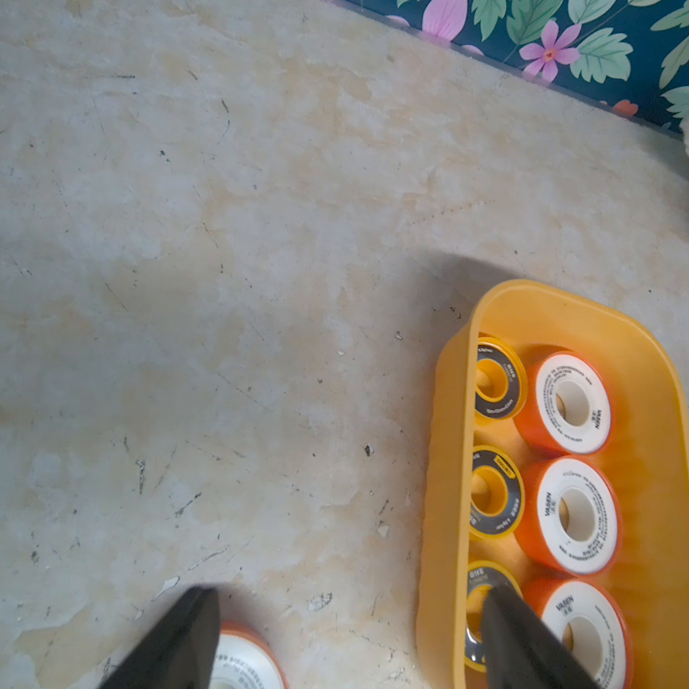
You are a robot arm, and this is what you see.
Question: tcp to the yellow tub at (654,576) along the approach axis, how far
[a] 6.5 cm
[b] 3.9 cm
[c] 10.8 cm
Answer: c

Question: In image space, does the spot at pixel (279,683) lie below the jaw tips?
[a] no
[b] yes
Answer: b

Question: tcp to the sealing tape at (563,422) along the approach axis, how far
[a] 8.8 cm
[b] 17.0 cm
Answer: b

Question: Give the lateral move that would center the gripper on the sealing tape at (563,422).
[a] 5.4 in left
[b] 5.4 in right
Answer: b

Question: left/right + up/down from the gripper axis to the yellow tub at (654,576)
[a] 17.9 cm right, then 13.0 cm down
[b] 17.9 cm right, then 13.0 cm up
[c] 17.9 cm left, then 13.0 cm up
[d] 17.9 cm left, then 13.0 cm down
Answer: a

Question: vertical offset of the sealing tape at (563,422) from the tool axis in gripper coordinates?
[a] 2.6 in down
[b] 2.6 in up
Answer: a

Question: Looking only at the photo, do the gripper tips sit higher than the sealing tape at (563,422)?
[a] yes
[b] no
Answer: b

